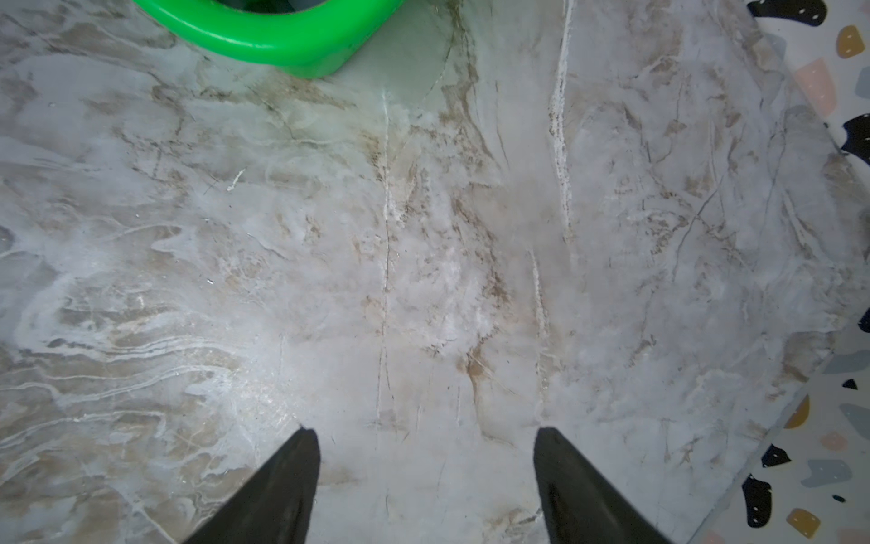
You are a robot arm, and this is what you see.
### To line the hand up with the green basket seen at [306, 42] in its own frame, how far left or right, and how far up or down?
2.0in left, 4.3in up

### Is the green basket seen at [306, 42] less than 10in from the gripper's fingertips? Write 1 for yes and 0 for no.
1

